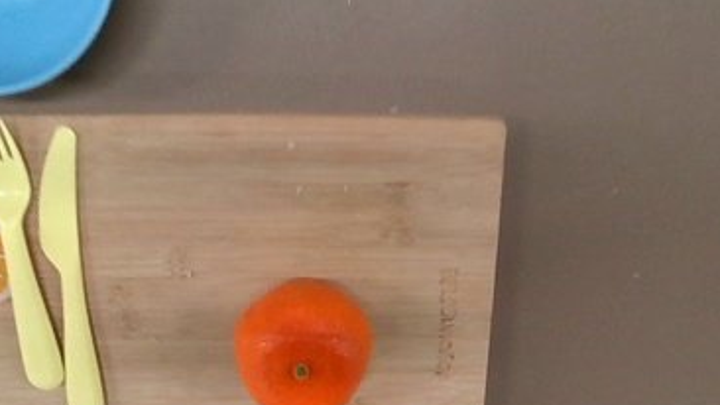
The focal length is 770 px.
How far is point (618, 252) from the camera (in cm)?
44.9
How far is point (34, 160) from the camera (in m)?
0.411
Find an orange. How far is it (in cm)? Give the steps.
Position in the image: (301, 348)
Edge pixels: (235, 347), (372, 347)
Apparent span = 372 - 235 = 137 px
Real span ≈ 7.4 cm
Depth = focal length × real span / apparent span = 770 × 7.4 / 137 = 41.6 cm
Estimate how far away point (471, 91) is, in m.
0.416
